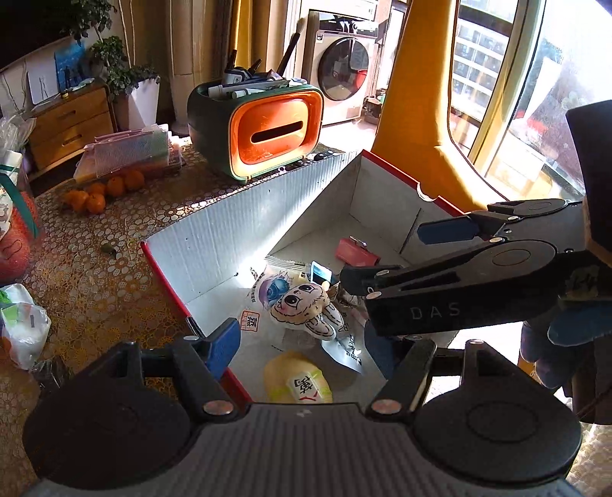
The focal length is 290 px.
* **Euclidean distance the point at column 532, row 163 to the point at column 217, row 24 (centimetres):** 225
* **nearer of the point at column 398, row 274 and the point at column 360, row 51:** point at column 398, row 274
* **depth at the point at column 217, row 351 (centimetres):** 11
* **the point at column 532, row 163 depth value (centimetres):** 151
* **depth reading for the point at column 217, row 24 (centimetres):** 111
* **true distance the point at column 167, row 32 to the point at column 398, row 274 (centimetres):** 181
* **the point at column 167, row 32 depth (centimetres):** 112
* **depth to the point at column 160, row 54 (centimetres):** 125
